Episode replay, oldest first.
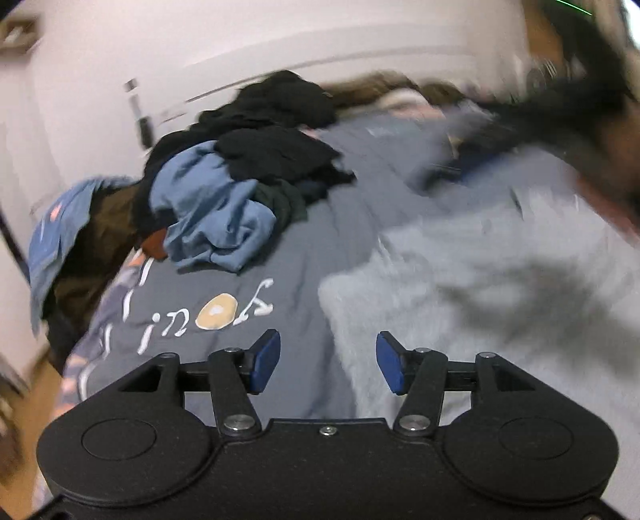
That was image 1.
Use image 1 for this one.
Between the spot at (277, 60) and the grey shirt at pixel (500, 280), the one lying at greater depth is the spot at (277, 60).
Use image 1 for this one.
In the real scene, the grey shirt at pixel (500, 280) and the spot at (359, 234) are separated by 21 centimetres, point to point.
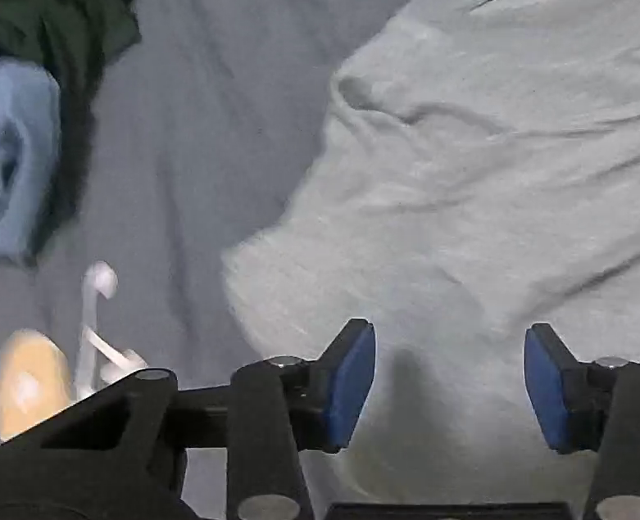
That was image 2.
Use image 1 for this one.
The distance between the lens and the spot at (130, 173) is 144 centimetres.
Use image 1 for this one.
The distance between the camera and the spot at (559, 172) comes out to 48 centimetres.
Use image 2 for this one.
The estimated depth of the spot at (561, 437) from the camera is 10 centimetres.
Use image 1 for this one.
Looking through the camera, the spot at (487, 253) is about 32 centimetres away.
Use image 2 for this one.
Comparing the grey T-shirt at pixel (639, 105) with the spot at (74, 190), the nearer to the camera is the grey T-shirt at pixel (639, 105).
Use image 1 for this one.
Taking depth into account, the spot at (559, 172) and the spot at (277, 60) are 136 centimetres apart.
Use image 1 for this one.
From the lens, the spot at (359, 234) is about 42 centimetres away.
